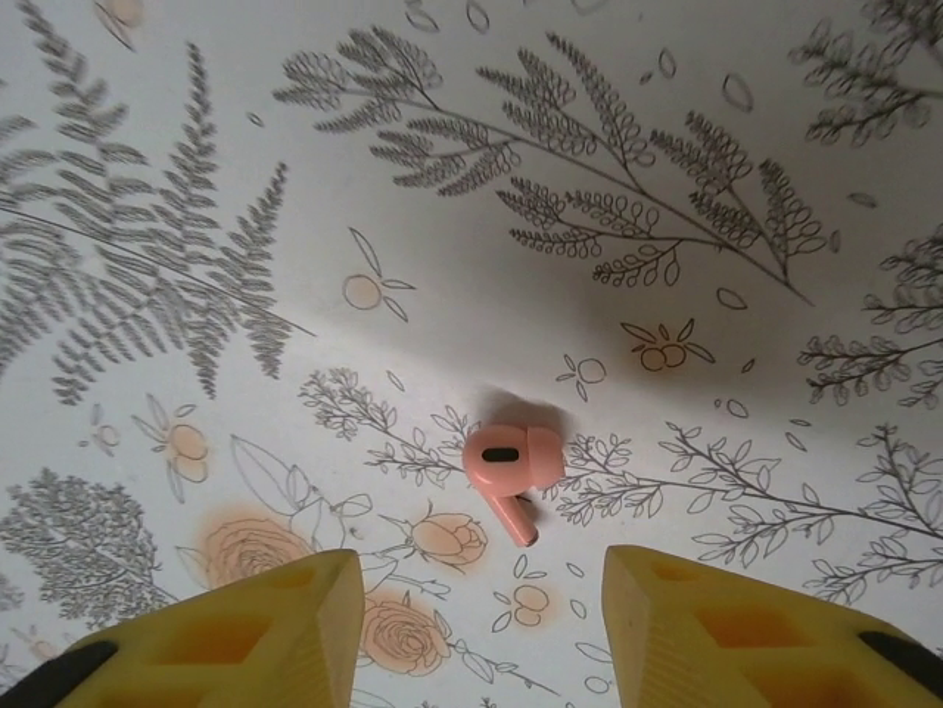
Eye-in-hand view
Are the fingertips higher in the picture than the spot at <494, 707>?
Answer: yes
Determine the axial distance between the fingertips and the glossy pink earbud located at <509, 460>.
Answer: 3.2 centimetres
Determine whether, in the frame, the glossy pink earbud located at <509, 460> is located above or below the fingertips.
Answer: above
